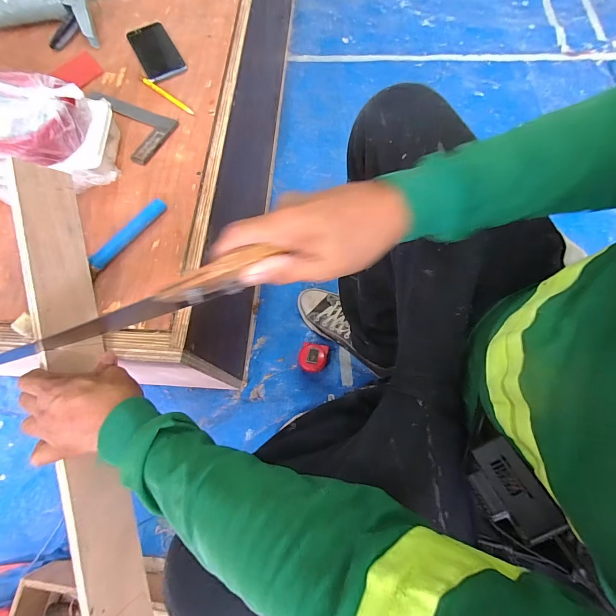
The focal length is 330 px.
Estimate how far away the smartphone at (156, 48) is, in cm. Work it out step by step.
Edge pixels: (143, 26), (169, 78)
Physical size across the view ≈ 11.3 cm
Size in pixels = √((169 − 143)² + (78 − 26)²) = 58 px
Distance = focal length × physical size / size in pixels = 330 × 11.3 / 58 = 64.3 cm
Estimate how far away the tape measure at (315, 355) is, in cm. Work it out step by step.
Edge pixels: (298, 357), (328, 357)
Physical size across the view ≈ 6.9 cm
Size in pixels = 328 − 298 = 30 px
Distance = focal length × physical size / size in pixels = 330 × 6.9 / 30 = 75.9 cm
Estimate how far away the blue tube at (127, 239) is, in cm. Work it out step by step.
Edge pixels: (91, 268), (163, 201)
Physical size across the view ≈ 14.6 cm
Size in pixels = √((163 − 91)² + (268 − 201)²) = 98 px
Distance = focal length × physical size / size in pixels = 330 × 14.6 / 98 = 49.2 cm
